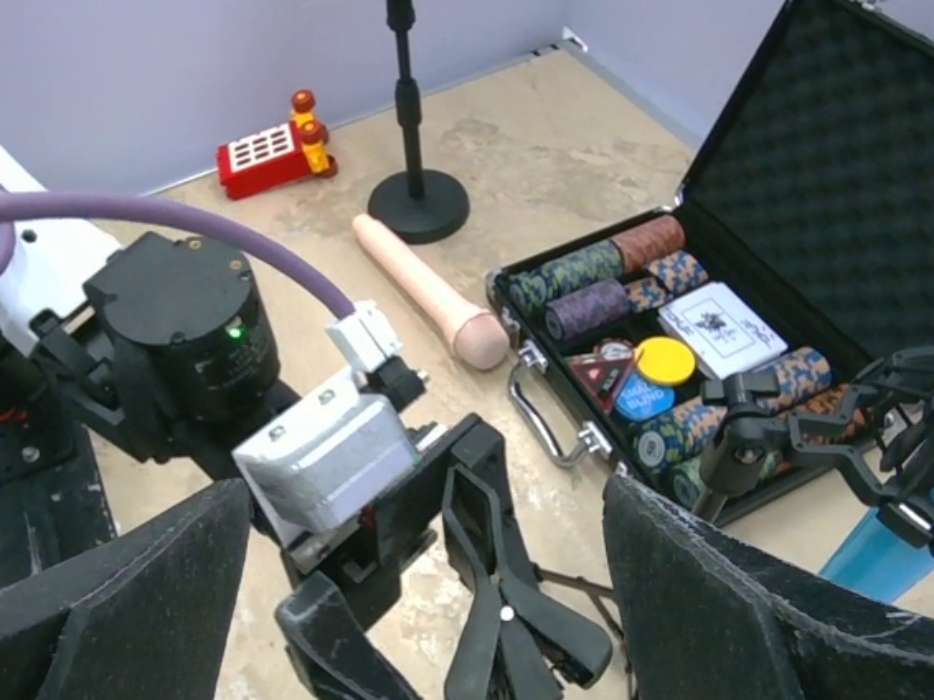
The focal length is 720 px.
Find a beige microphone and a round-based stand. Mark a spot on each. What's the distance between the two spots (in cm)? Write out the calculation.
Beige microphone: pixel (476, 339), depth ≈ 61.7 cm
Round-based stand: pixel (423, 218), depth ≈ 74.7 cm
Difference across the image ≈ 14.5 cm
Depth difference = 74.7 - 61.7 = 13.0 cm
Total distance = sqrt(difference across the image^2 + depth difference^2) = sqrt(14.5^2 + 13.0^2) = 19.5 cm
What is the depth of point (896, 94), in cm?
52.8
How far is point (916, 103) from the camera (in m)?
0.52
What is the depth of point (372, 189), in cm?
80.7
